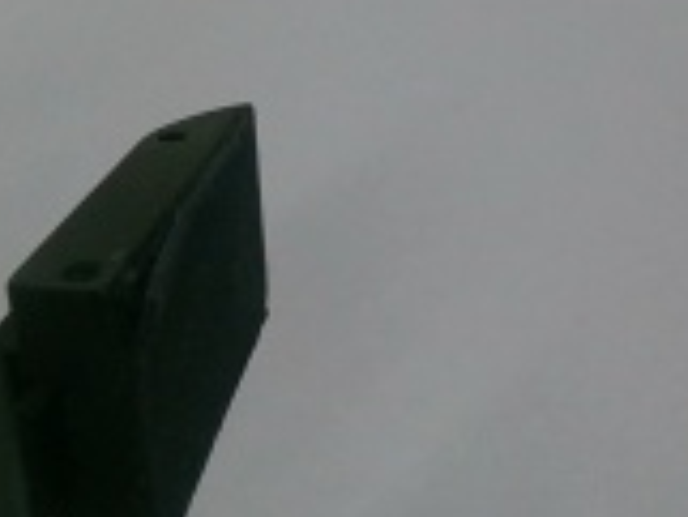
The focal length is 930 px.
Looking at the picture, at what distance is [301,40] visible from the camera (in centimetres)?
25.3

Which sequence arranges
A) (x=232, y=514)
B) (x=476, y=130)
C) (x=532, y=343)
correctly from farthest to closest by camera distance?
1. (x=476, y=130)
2. (x=532, y=343)
3. (x=232, y=514)

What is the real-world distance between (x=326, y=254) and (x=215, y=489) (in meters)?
0.058

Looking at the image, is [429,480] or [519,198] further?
[519,198]

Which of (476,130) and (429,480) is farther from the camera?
(476,130)

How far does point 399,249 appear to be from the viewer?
22.6cm

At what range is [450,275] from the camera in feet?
0.734

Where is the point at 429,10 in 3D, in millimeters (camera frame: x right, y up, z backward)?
(25, 72, -262)

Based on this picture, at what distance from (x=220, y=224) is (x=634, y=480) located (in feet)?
0.481

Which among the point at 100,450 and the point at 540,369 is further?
the point at 540,369

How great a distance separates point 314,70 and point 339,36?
0.047 ft

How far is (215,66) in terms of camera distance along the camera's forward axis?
9.69 inches

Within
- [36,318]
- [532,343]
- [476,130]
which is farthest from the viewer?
[476,130]

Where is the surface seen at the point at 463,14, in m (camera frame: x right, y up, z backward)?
(0.035, 0.071, -0.263)

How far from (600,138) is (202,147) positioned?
0.178m

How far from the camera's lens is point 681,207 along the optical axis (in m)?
0.239

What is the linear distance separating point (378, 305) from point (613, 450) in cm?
6.2

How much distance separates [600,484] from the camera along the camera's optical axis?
0.665 ft

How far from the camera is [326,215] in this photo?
228 mm

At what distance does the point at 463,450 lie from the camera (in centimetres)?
20.5

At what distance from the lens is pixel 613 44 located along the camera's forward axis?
263 mm

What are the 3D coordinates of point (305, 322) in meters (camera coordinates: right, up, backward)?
(-0.008, -0.014, -0.215)

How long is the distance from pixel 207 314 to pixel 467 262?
0.475 feet
